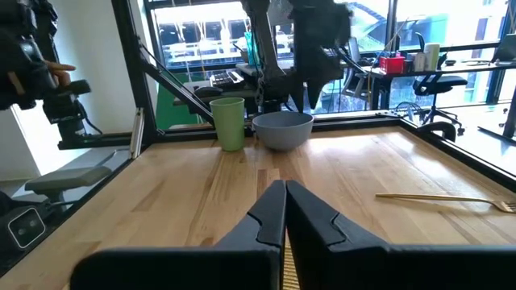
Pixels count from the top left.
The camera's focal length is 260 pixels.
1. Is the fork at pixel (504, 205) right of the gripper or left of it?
right
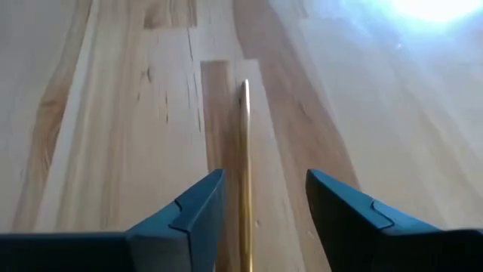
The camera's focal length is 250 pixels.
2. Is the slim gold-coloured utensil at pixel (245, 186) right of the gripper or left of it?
left
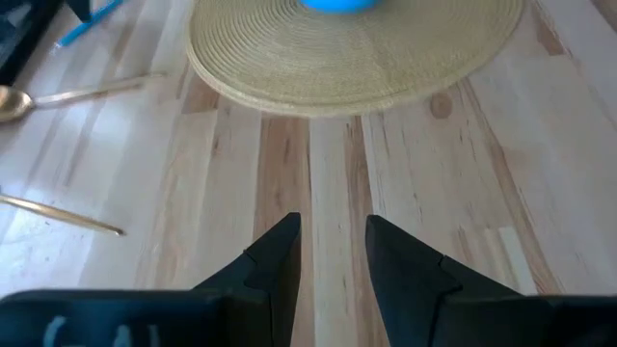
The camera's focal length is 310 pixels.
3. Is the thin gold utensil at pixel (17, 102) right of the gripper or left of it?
left
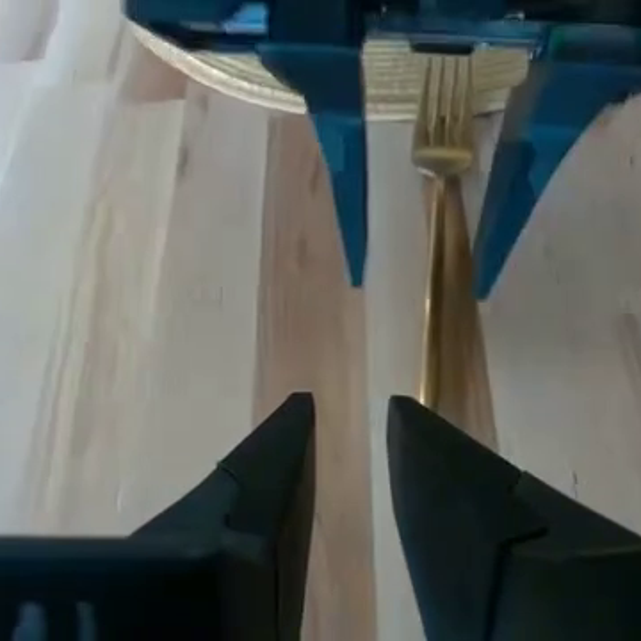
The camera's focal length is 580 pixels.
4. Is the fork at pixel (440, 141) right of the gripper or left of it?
right
